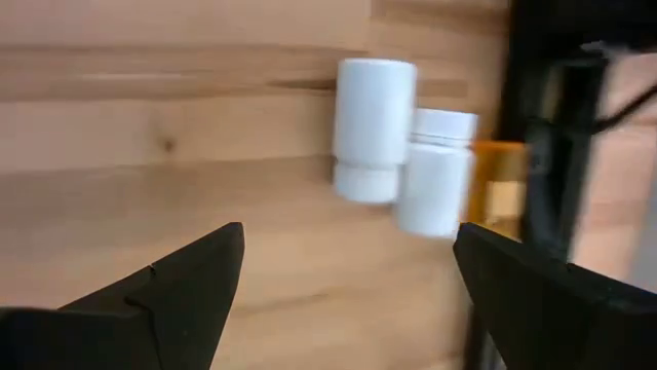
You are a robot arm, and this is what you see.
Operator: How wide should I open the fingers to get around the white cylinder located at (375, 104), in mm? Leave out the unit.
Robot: 42
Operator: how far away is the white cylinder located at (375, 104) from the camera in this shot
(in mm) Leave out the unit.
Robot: 178
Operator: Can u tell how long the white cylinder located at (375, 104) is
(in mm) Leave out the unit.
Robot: 81
